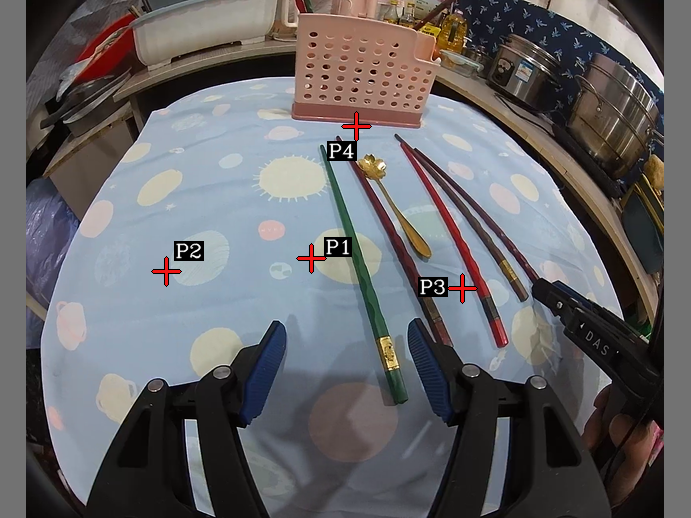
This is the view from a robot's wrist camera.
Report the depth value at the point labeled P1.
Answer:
6.4 inches
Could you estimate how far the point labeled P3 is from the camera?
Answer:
6.5 inches
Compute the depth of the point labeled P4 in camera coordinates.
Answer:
11.0 inches
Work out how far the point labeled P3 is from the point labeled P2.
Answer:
8.4 inches
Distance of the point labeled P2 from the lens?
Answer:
5.5 inches
